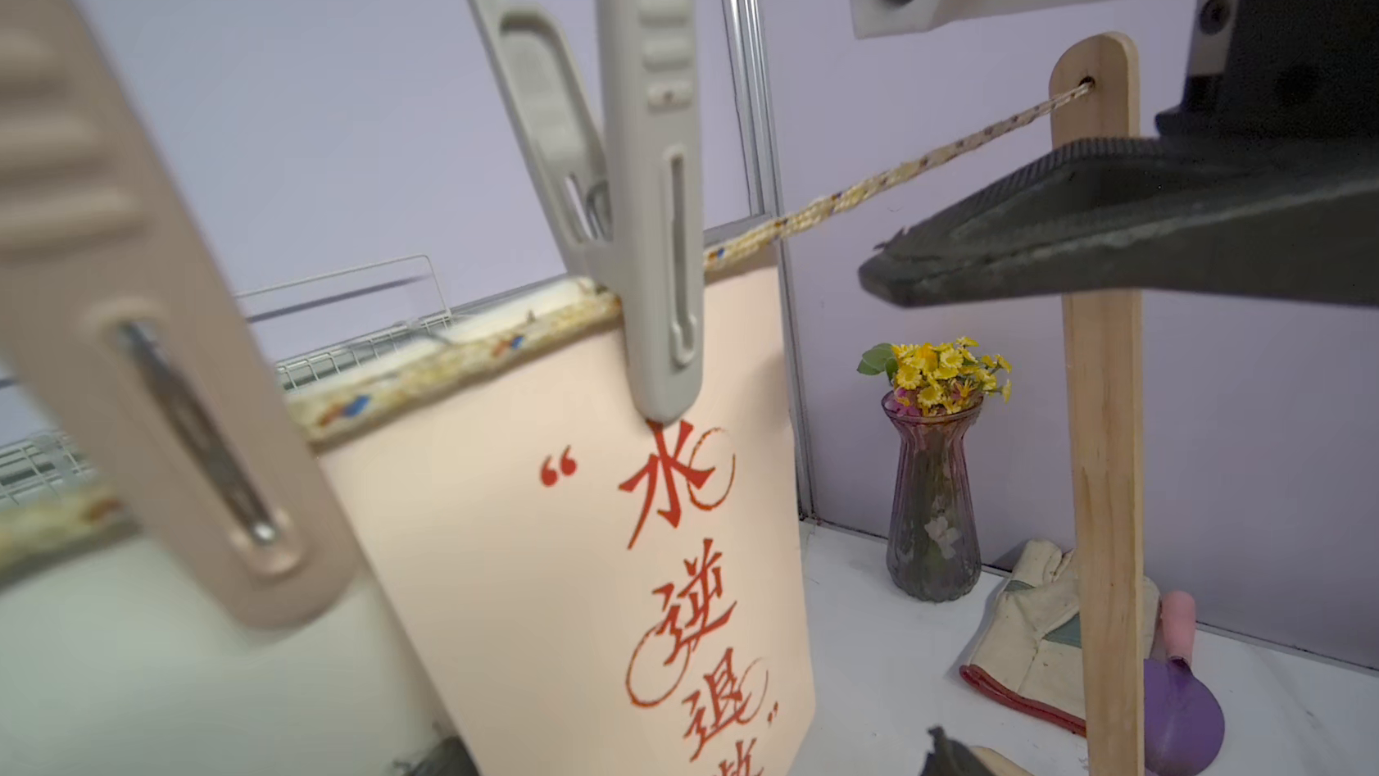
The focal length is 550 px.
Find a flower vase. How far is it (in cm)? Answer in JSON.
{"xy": [936, 556], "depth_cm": 59.9}
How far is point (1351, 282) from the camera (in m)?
0.079
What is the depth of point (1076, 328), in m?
0.246
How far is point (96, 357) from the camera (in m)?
0.047
